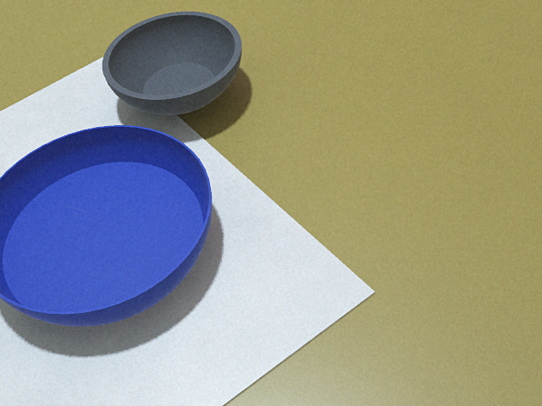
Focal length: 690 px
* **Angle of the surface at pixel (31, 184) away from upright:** 23°
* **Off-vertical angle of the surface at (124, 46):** 14°
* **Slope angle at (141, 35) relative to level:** 76°
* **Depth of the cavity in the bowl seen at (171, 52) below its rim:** 26 millimetres
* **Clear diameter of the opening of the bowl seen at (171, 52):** 80 millimetres
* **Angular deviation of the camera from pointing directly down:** 41°
